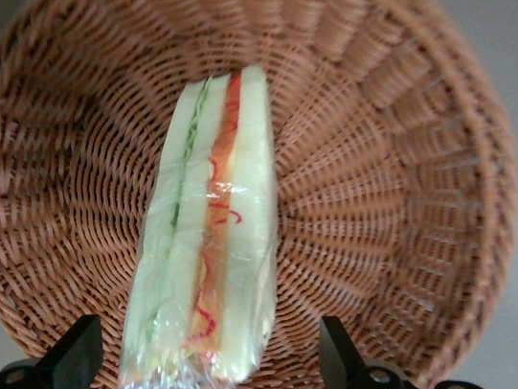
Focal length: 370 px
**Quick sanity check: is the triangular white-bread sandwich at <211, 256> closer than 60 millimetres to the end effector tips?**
Yes.

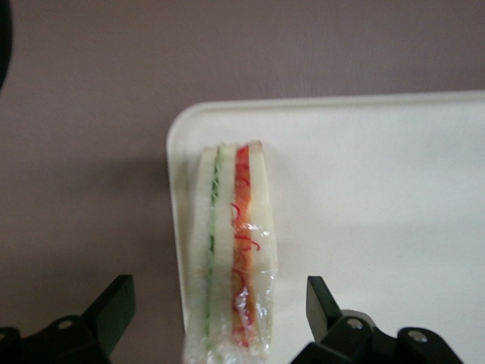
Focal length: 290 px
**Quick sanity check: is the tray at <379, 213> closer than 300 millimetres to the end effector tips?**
Yes.

